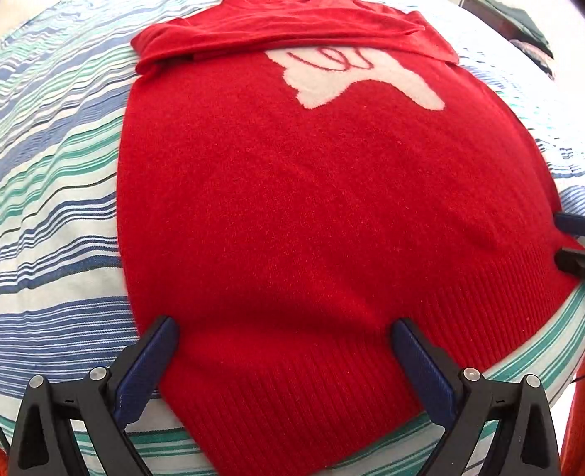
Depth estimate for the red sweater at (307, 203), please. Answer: About 12.0 cm.
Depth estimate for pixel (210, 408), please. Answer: About 8.4 cm.
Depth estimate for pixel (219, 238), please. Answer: About 11.1 cm.
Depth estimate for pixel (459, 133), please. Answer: About 15.3 cm.
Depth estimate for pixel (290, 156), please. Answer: About 13.2 cm.
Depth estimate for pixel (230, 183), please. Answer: About 12.4 cm.
